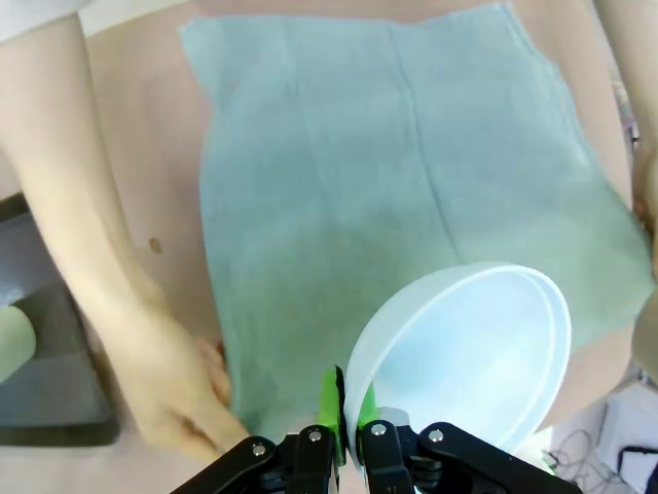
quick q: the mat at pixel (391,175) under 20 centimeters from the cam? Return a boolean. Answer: false
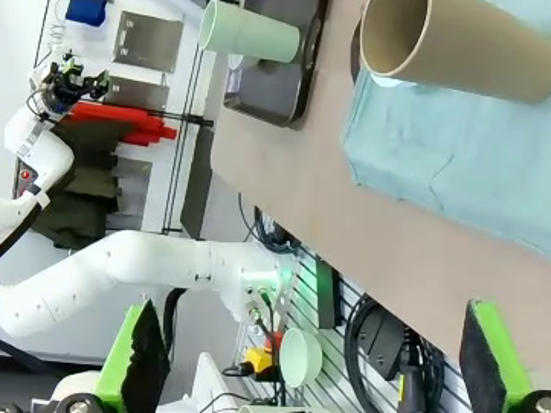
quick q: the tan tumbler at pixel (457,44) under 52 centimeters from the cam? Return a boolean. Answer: true
